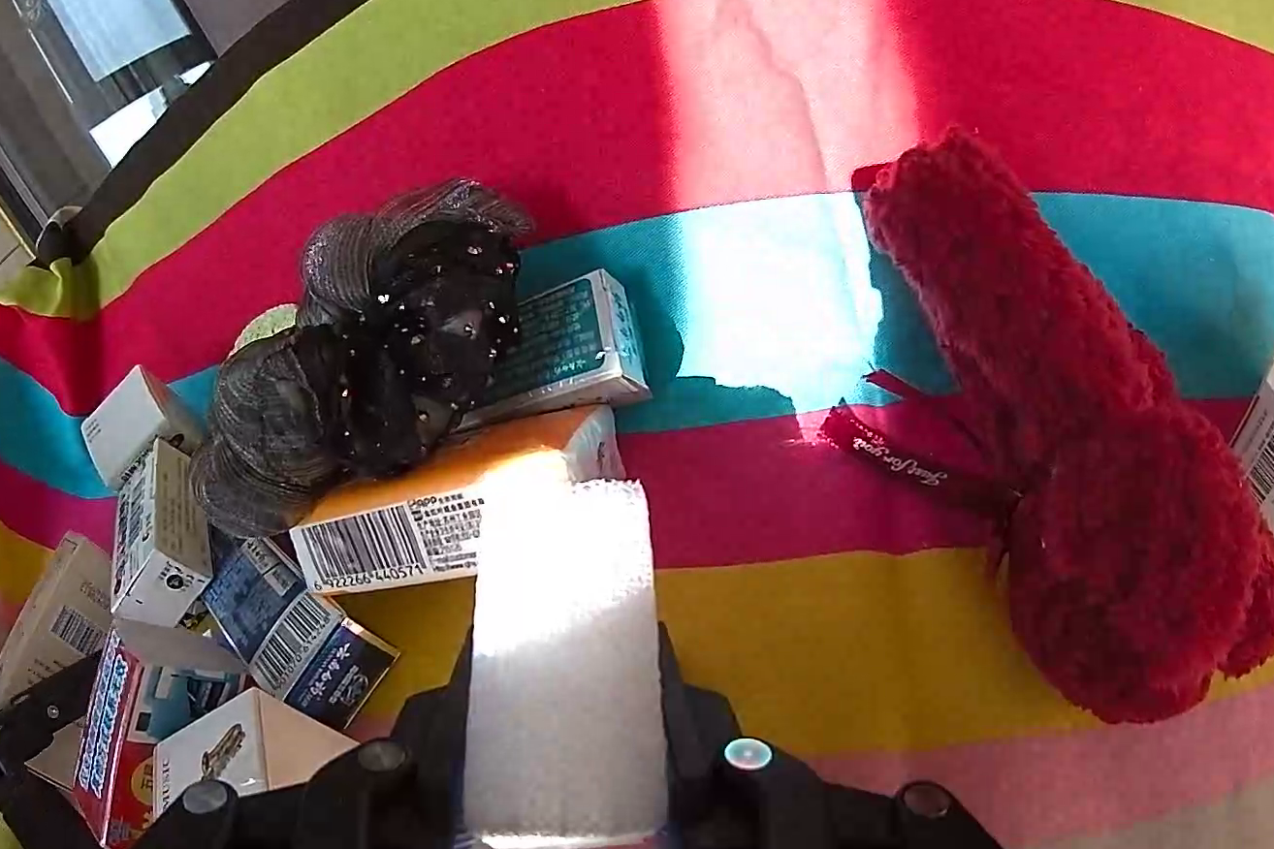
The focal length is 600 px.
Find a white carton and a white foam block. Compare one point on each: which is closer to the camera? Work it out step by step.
White carton: at (66, 619), depth ≈ 18.7 cm
White foam block: at (567, 750), depth ≈ 8.4 cm
Comparison: 8.4 < 18.7
Closer: white foam block
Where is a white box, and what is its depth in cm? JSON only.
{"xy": [163, 571], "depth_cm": 17.3}
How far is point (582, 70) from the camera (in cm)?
14.3
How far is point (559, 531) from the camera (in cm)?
11.0
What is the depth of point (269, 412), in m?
0.13
